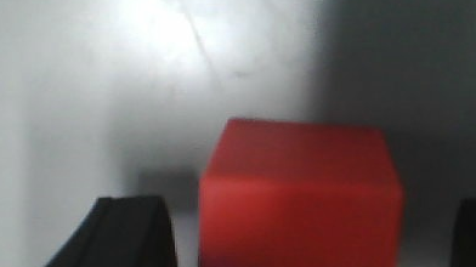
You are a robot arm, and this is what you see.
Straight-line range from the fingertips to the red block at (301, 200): 0.8 in.
